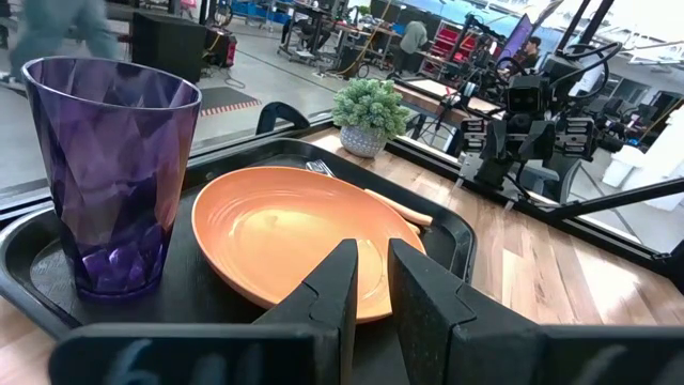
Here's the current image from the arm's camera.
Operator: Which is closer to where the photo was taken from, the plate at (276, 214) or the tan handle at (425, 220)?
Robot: plate
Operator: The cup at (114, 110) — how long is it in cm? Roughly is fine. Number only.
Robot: 17
